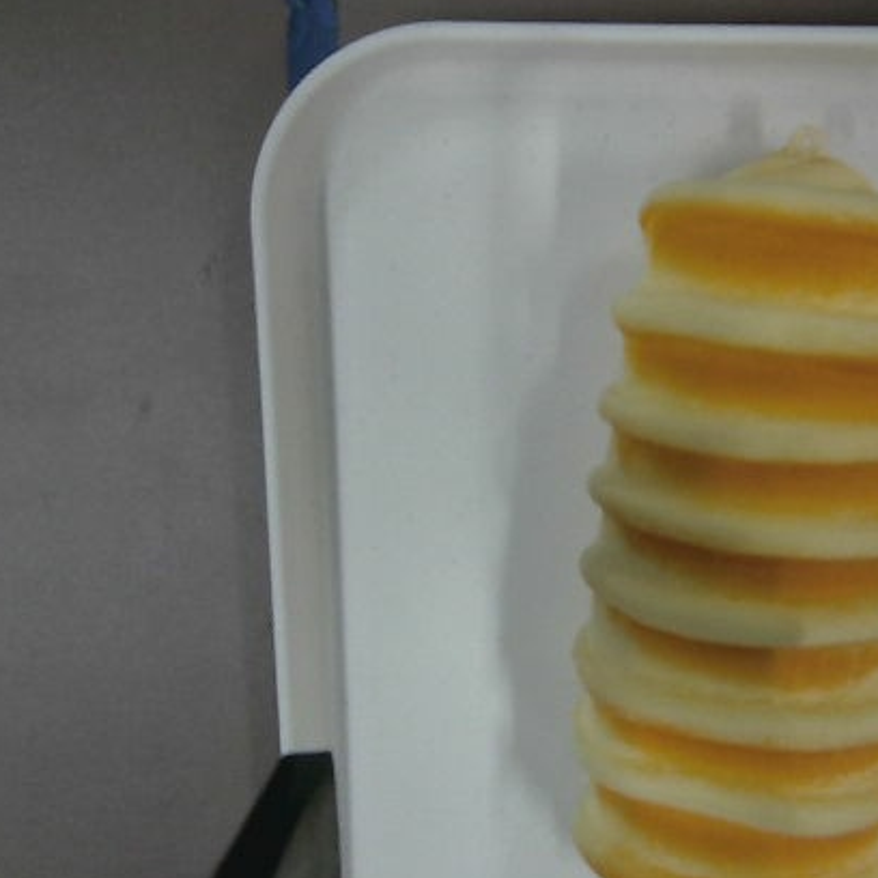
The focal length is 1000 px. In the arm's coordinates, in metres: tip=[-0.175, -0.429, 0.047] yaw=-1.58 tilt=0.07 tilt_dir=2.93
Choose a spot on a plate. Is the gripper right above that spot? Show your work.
Plate: pixel (457, 173)
Where the gripper would land: (628, 720)
Gap right in the picture ≈ -0.030 m
Gap up in the picture ≈ 0.096 m
Picture right, in the arm's axes = (cos(yaw), sin(yaw)) = (cos(-1.58), sin(-1.58)) = (-0.009, -1.000)
Picture up, in the arm's axes = (-sin(yaw), cos(yaw)) = (1.000, -0.009)
Move = gap right × picture right + gap up × picture up = -0.030 × (-0.009, -1.000) + 0.096 × (1.000, -0.009) = (0.096, 0.029) m
Goal = tip + move = (-0.175, -0.429) + (0.096, 0.029) = (-0.079, -0.400) m
Length of the move = √(0.096² + 0.029²) = 0.100 m
Lined up (within 0.02 m)? 0.100 ≥ 0.02, so no
